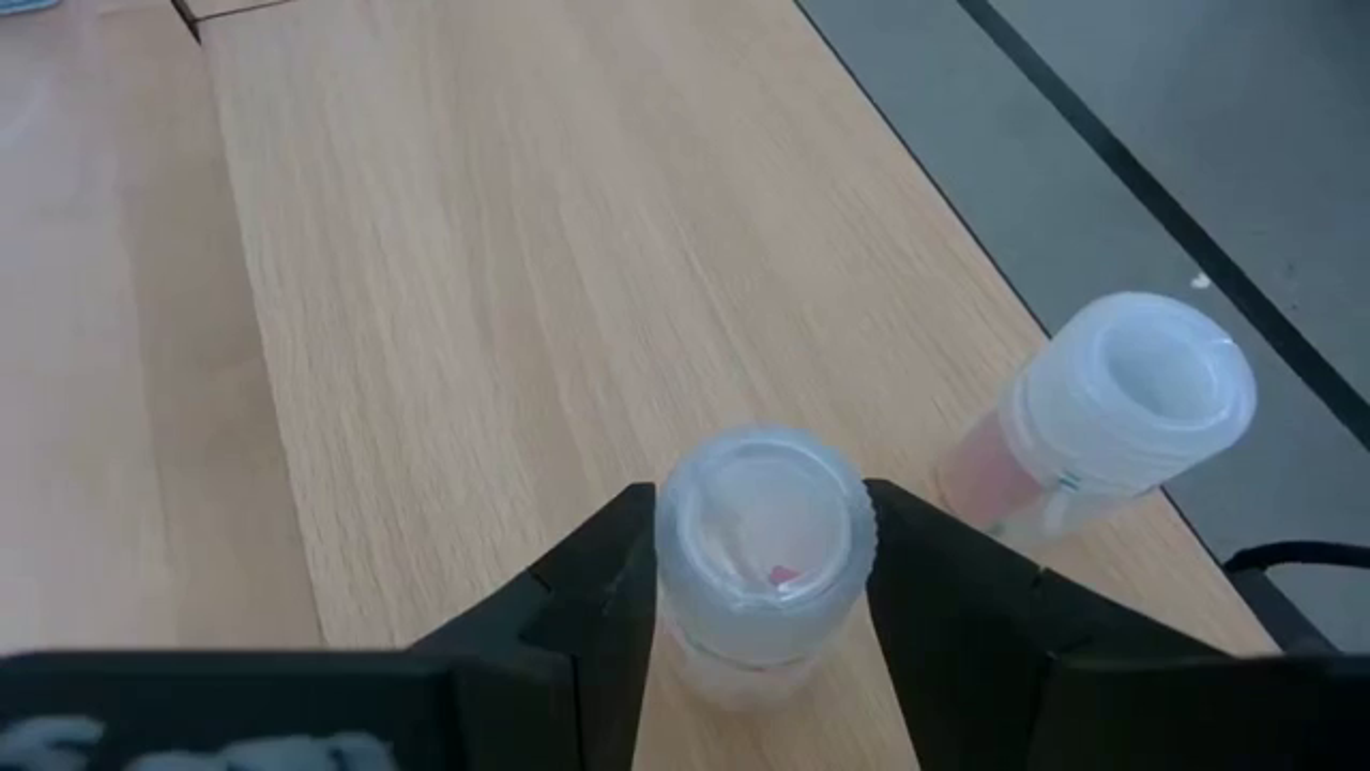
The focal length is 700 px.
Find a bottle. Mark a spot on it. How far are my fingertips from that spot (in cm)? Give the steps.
Where the fingertips would meet: pixel (755, 507), depth ~ 10.9 cm
Bottle: pixel (1129, 403), depth ~ 11.3 cm
Forward = object depth - fingertip depth = 11.3 - 10.9 = 0.4 cm
Right of the fingertips ~ 6.2 cm
Down from the fingertips ~ -1.6 cm
Distance = sqrt(forward**2 + right**2 + down**2) = sqrt(0.4**2 + 6.2**2 + (-1.6)**2) = 6.4 cm
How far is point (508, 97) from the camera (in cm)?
22.1
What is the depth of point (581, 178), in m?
0.208
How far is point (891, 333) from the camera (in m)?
0.188
